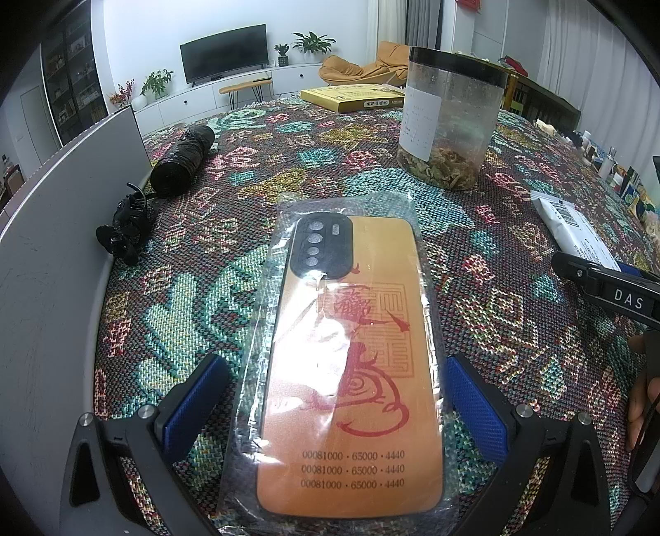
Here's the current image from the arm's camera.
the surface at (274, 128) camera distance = 28.6 cm
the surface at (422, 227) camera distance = 16.4 cm
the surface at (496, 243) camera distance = 15.8 cm
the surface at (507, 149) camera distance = 28.1 cm
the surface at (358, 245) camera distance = 13.8 cm
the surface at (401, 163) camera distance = 20.8 cm
